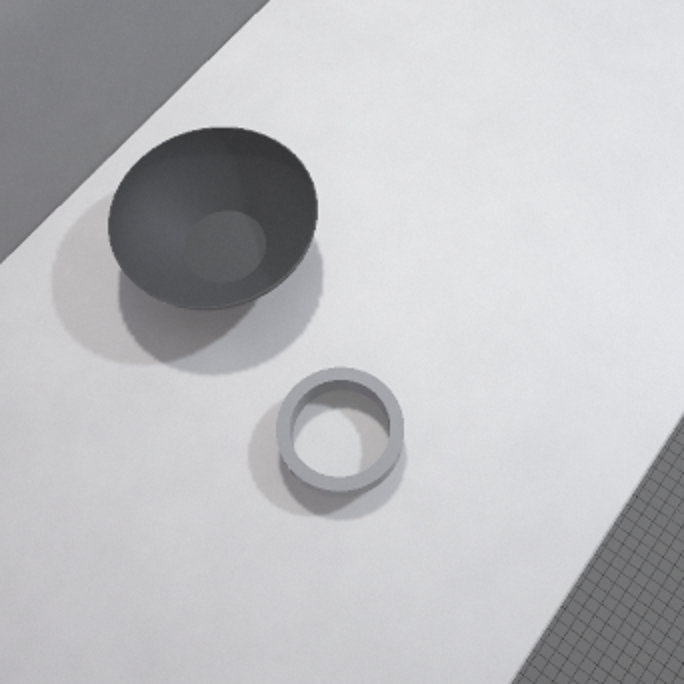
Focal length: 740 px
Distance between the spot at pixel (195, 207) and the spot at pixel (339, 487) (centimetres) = 28.4 centimetres
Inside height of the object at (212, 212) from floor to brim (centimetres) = 5.2 centimetres
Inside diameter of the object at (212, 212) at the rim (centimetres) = 16.7 centimetres
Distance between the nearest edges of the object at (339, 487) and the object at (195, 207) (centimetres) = 7.1 centimetres
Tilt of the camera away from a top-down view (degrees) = 23 deg
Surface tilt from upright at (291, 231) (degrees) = 49 deg
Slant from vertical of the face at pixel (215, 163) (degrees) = 44 deg
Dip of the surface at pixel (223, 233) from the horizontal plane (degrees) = 0 deg
